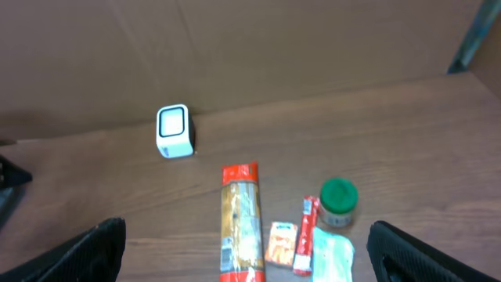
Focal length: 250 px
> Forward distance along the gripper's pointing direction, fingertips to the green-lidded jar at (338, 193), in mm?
Roughly 310 mm.
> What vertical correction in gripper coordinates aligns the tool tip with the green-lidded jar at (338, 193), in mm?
Go 209 mm down.
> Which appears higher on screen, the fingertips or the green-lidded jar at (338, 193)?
The green-lidded jar at (338, 193) is higher in the shot.
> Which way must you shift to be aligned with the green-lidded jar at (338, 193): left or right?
Pretty sure it's right.
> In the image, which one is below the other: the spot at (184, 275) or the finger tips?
In the image, the spot at (184, 275) is below the finger tips.
